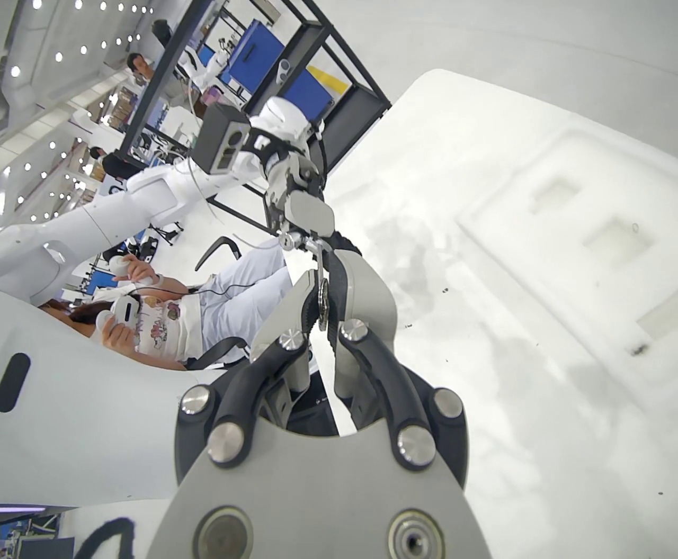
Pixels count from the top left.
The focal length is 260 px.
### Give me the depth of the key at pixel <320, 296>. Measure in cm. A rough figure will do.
approximately 12 centimeters

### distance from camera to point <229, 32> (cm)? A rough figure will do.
approximately 356 centimeters

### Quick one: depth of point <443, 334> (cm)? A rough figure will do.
approximately 38 centimeters

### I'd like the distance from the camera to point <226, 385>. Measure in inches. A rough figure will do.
approximately 3 inches

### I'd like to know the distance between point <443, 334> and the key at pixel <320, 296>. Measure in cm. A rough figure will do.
approximately 33 centimeters

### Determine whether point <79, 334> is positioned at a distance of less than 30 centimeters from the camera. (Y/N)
N

